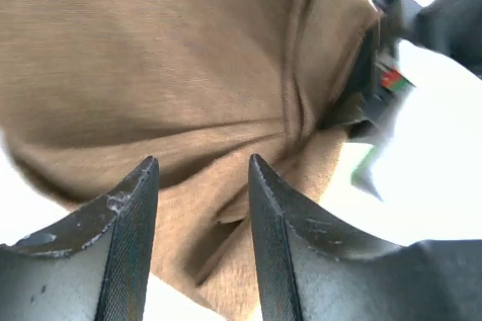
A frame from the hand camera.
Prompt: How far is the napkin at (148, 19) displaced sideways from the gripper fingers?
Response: left 2.9 cm

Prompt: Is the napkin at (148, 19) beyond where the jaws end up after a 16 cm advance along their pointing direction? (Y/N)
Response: N

